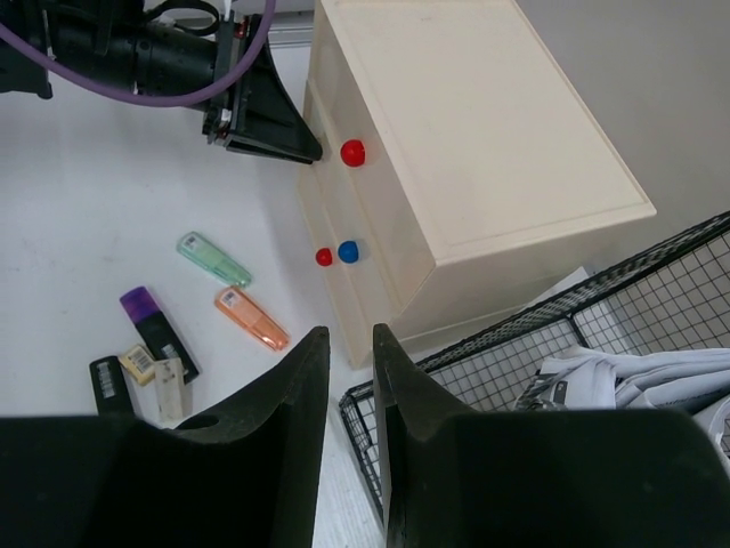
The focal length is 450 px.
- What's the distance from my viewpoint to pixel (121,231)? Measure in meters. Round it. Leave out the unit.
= 0.47
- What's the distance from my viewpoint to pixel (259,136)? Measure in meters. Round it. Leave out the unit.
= 0.37
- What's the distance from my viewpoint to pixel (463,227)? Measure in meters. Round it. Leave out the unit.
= 0.26
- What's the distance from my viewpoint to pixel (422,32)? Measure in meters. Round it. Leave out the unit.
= 0.33
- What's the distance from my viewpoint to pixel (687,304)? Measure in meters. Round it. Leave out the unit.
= 0.47
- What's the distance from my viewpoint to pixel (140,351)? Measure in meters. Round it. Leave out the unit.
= 0.41
